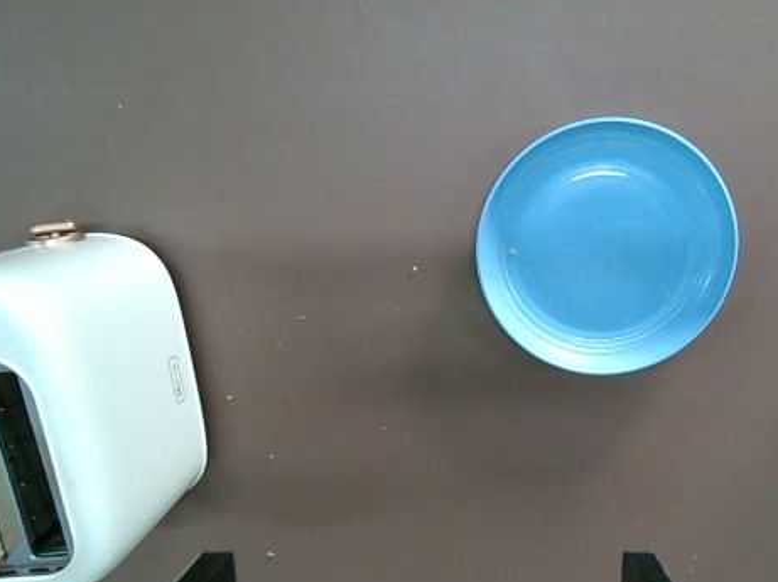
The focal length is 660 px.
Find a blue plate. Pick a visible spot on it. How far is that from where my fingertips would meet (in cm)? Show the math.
Where the fingertips would meet: at (432, 564), depth: about 16.4 cm
Blue plate: at (608, 243), depth: about 51.4 cm
Forward = object depth - fingertip depth = 51.4 - 16.4 = 35.0 cm
Right of the fingertips: about 11.7 cm
Down from the fingertips: about -12.0 cm
Distance = sqrt(forward^2 + right^2 + down^2) = sqrt(35.0^2 + 11.7^2 + (-12.0)^2) = 38.8 cm
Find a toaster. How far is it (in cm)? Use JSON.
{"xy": [59, 351], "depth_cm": 39.2}
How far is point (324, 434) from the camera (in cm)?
57.2
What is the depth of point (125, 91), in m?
0.50
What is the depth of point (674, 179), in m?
0.49
